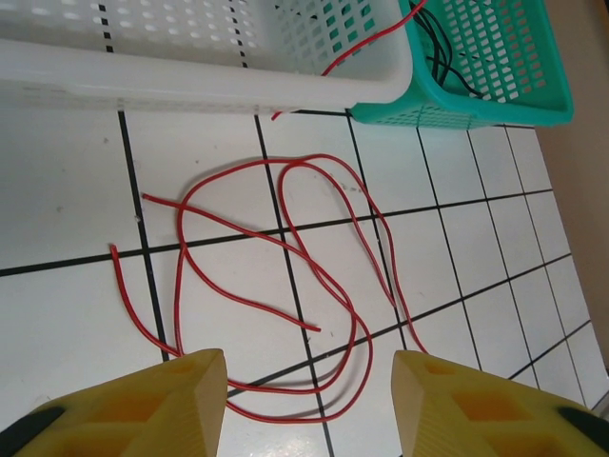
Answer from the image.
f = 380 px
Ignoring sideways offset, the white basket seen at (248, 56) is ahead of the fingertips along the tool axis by 26.4cm.
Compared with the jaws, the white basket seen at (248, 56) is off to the left.
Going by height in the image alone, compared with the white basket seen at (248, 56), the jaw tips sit lower.
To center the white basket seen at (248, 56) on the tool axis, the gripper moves 4.6cm to the left and 6.4cm up.
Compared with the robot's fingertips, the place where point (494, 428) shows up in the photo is lower.
